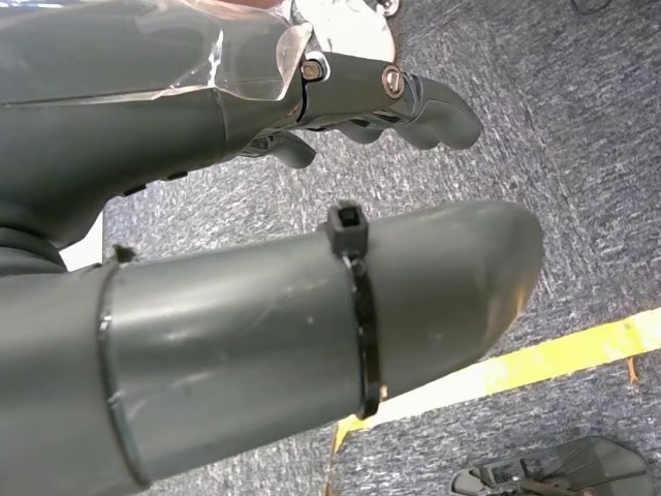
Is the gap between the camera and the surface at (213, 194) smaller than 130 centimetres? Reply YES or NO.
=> YES
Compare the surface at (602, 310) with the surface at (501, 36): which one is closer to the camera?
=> the surface at (602, 310)
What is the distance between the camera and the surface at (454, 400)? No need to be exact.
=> 60 centimetres
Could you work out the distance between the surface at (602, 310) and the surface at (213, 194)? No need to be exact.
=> 78 centimetres
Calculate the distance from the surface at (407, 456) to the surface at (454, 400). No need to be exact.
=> 11 centimetres
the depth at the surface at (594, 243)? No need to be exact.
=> 55 centimetres
